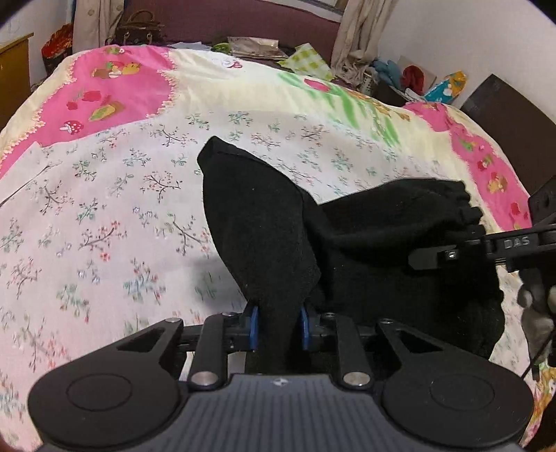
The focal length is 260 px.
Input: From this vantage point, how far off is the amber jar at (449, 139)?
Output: I can't answer that: there isn't an amber jar in the photo.
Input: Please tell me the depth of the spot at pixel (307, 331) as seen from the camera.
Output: I'd say 9.9 centimetres.
